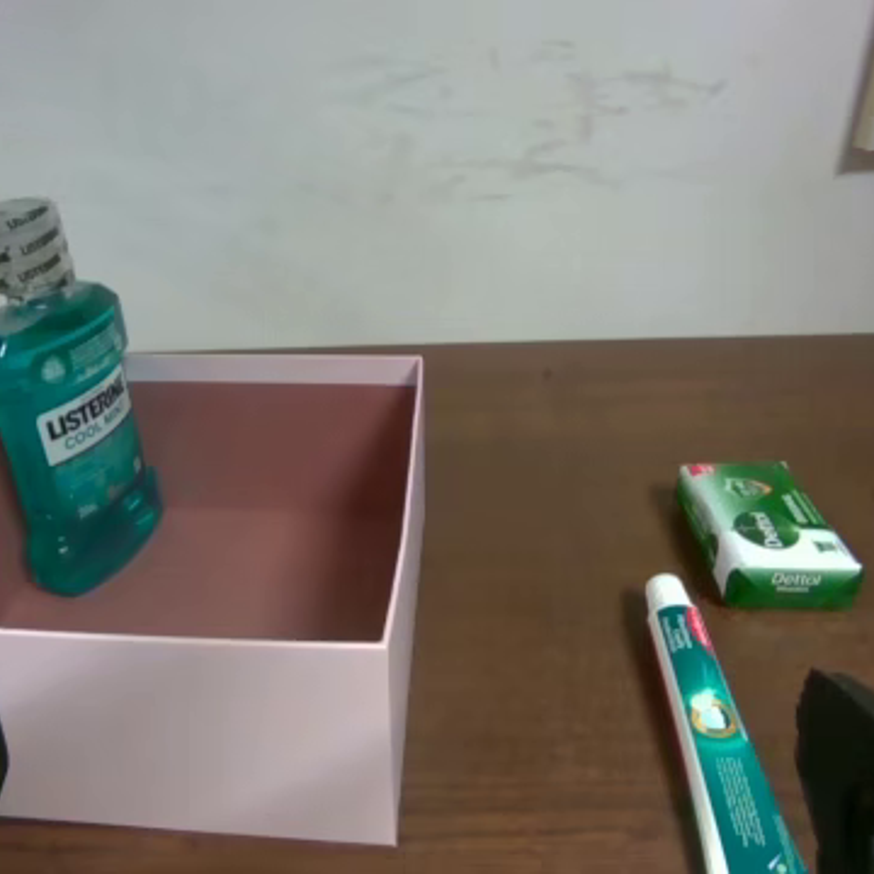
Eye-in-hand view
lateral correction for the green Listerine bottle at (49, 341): left
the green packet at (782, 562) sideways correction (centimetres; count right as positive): 17
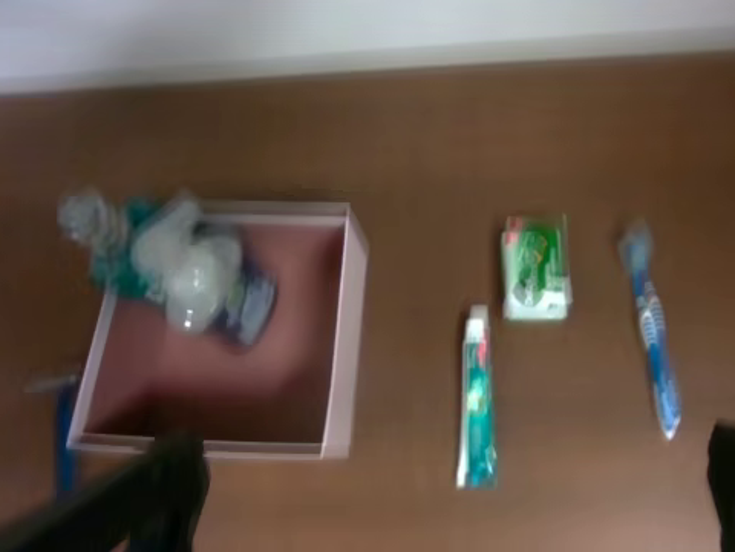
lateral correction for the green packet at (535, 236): right
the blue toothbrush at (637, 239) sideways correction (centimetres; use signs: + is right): 19
